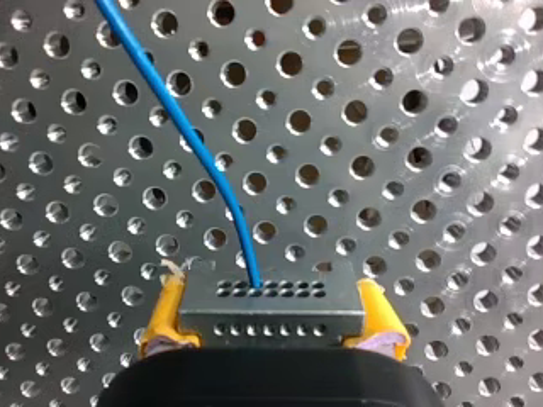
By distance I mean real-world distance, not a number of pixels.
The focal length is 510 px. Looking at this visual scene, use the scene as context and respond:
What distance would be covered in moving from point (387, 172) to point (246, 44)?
0.221 feet

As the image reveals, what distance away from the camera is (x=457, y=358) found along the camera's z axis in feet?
0.683

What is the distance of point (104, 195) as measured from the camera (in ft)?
0.651

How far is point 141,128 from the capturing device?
0.189 metres

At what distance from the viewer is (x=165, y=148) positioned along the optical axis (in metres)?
0.191

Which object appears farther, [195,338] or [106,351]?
[106,351]

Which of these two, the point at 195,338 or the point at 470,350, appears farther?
the point at 470,350

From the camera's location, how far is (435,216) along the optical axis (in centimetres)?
19.1

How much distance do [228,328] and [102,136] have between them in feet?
0.334

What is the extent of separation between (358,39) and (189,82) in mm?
63

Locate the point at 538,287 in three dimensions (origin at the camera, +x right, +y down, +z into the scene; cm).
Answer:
(10.5, 3.3, 20.2)

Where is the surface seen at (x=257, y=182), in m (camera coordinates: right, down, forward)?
(-0.006, -0.008, 0.197)

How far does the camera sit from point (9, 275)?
0.212 m

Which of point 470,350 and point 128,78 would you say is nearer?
point 128,78

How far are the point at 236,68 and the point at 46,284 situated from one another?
119 mm

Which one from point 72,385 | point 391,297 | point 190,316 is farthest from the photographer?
point 72,385

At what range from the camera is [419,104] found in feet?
0.604

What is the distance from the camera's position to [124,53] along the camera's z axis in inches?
7.15

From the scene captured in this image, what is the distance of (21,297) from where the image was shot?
0.215 m

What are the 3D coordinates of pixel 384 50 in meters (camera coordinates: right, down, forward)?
(0.038, -0.052, 0.175)

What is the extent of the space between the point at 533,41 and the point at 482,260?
0.080 metres

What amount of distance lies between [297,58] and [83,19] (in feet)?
0.247

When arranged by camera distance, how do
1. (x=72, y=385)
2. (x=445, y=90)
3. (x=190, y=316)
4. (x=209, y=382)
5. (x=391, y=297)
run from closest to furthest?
(x=209, y=382) → (x=190, y=316) → (x=445, y=90) → (x=391, y=297) → (x=72, y=385)
